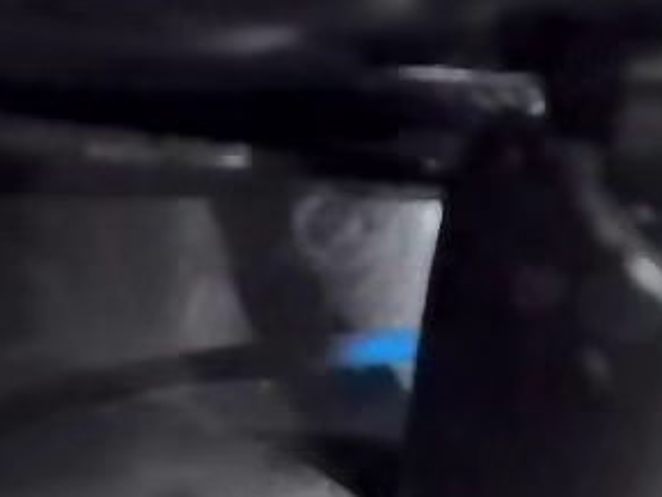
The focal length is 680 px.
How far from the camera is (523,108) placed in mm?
68

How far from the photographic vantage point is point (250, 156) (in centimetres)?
7.9

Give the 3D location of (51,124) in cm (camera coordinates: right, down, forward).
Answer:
(-3.1, -1.4, 7.3)

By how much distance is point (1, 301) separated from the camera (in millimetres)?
77

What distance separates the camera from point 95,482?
0.084 meters

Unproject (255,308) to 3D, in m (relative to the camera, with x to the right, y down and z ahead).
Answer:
(-0.010, 0.008, 0.085)

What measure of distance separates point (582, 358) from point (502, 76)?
0.032 metres

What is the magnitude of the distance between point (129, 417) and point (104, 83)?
42 millimetres

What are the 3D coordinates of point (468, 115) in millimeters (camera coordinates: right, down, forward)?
(14, -14, 73)

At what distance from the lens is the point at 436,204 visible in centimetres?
8.2

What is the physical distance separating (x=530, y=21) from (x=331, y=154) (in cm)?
2.8

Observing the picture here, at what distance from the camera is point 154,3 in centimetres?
5.4

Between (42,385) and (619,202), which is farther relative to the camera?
(42,385)

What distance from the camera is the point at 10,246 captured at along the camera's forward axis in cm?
7.6

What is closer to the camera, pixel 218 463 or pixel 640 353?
pixel 640 353

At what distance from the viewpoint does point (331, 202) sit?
0.082m

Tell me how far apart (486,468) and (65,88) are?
0.055 metres

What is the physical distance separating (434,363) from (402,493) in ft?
0.064

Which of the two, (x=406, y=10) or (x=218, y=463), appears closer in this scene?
(x=406, y=10)

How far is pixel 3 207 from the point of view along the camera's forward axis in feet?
0.244

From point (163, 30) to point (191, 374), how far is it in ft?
0.146
